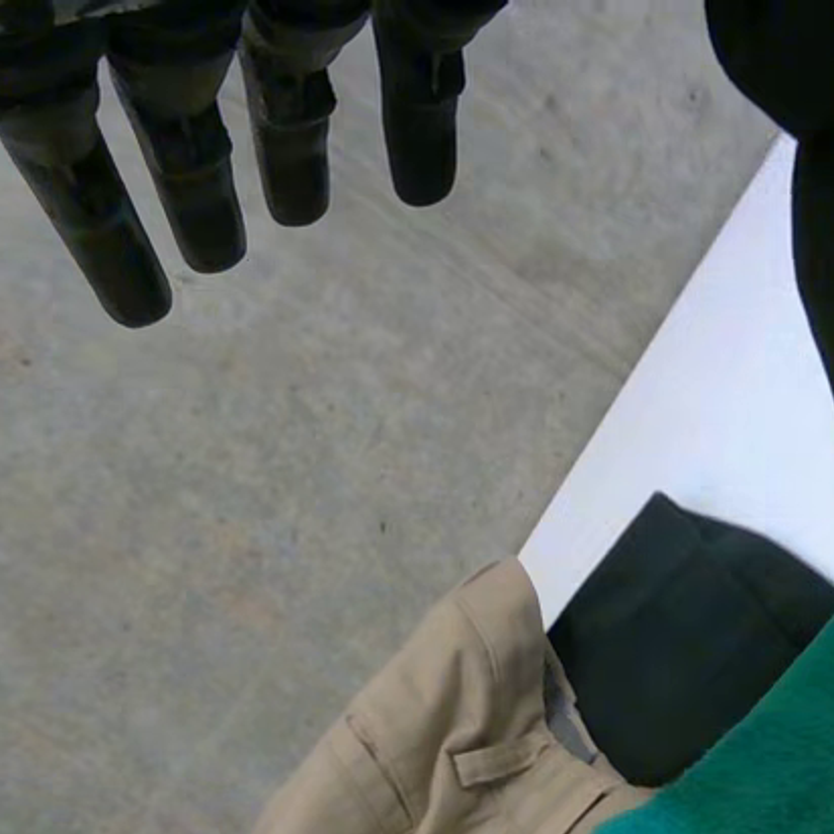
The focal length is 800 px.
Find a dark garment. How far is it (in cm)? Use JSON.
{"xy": [695, 612], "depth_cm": 31.5}
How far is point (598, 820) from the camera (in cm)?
25.7
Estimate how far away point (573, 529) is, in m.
0.541
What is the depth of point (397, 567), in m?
0.606
